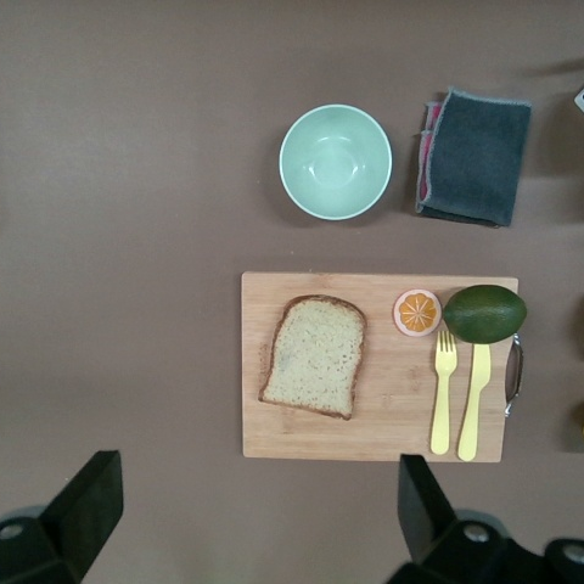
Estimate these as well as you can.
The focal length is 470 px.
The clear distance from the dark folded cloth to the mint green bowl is 0.038 m.
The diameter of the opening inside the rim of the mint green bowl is 0.110 m.
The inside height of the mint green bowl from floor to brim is 0.040 m.
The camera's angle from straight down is 9 degrees.
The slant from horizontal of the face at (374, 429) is 2 degrees.
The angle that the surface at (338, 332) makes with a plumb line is 88 degrees.
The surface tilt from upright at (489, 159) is 85 degrees.
